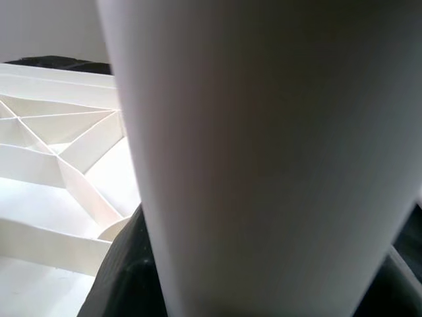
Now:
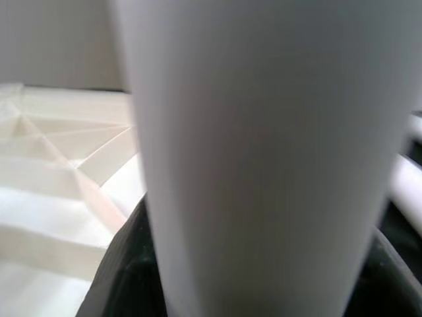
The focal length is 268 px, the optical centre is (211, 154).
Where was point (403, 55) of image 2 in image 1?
out of view
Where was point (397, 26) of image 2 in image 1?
out of view
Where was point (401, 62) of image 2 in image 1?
out of view
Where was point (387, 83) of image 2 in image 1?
out of view
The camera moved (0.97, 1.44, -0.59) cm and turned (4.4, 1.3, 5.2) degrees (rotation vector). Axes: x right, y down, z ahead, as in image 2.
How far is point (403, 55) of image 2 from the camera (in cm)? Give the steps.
Match in image 1: out of view, so can't triangulate
Estimated depth: about 6.5 cm
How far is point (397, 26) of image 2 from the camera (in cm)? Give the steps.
Match in image 1: out of view, so can't triangulate
Estimated depth: about 5.3 cm
